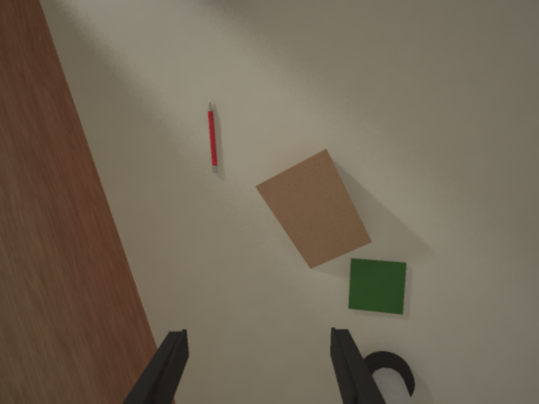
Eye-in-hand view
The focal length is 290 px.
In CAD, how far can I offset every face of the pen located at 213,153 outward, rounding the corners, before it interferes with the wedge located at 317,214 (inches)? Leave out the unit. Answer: 3.7
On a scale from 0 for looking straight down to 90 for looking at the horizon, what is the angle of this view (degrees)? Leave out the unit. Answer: 12
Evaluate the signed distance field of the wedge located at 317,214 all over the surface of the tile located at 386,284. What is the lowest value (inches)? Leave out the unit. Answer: 0.4
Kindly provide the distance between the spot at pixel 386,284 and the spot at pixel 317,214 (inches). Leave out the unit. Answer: 6.8
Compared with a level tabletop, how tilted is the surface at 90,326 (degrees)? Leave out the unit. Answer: 90
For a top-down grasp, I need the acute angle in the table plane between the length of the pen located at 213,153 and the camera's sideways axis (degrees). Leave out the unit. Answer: 86
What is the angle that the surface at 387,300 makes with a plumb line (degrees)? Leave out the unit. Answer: 90
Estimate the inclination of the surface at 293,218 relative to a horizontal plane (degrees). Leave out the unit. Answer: 28
